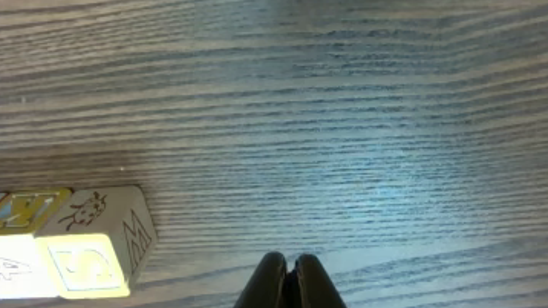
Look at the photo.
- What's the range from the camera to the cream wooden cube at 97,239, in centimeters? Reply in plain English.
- The depth at the cream wooden cube at 97,239 is 17.5 cm.
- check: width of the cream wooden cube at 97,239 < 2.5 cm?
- No
